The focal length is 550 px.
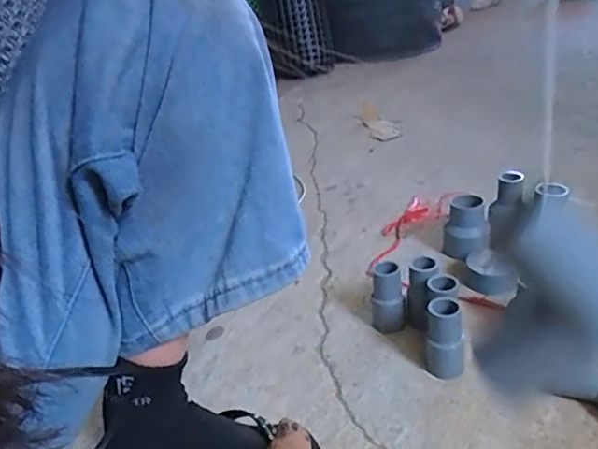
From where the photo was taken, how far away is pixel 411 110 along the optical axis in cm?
172.7

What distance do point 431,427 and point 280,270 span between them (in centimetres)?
24.6

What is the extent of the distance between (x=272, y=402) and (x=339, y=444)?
0.291ft

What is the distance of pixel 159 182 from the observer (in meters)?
0.351

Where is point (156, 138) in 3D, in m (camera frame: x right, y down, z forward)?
(-0.086, -0.052, 0.335)

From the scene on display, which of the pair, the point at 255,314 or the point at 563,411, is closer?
the point at 563,411

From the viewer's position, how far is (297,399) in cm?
58.5

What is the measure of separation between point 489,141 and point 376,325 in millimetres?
921

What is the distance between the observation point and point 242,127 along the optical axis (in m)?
0.381

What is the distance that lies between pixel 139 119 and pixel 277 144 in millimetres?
98

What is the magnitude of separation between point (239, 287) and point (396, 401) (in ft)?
0.838

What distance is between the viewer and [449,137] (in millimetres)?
1566

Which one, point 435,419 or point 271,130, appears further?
point 435,419

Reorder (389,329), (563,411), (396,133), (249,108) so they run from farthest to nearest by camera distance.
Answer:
(396,133), (389,329), (563,411), (249,108)

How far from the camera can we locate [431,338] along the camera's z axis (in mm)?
581

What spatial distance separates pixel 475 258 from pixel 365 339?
0.598 ft

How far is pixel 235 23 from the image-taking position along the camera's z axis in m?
0.341

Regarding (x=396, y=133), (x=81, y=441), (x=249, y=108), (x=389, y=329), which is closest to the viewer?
(x=249, y=108)

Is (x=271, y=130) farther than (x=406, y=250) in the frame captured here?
No

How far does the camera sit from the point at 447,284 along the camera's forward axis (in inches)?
23.74

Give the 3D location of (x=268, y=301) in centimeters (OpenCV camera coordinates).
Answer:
(-4.0, 10.3, 73.8)

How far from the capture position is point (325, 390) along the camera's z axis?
593mm

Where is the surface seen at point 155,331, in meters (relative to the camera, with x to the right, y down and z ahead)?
(-0.110, 0.082, 0.427)
